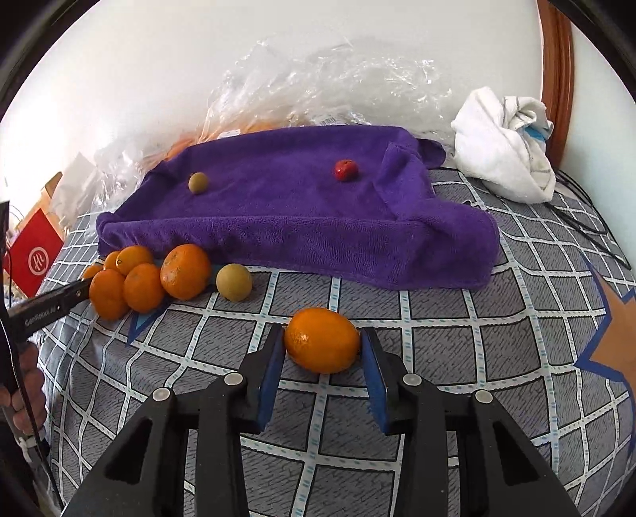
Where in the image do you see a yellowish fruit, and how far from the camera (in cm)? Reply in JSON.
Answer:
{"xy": [233, 282], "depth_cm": 14.5}

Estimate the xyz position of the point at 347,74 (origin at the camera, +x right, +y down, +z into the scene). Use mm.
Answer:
(39, -310, 294)

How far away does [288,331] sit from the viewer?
11.1 centimetres

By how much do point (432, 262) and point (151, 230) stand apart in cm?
22.3

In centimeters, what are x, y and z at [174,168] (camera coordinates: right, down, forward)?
(-21.6, -15.0, 28.9)

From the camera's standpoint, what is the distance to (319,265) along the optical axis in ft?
0.52

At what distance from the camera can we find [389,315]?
0.14 m

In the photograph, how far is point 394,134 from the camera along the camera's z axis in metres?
0.25

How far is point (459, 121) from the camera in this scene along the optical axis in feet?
0.80

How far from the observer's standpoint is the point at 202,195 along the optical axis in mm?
255

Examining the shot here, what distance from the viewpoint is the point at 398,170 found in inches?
7.72

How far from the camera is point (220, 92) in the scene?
12.96 inches

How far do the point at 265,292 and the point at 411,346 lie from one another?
0.10 metres

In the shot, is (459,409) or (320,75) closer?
(459,409)

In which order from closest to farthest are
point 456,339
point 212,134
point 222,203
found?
point 456,339
point 222,203
point 212,134

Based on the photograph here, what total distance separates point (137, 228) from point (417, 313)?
24.2 centimetres

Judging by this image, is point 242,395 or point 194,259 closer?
point 242,395

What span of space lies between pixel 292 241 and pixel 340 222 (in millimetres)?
33
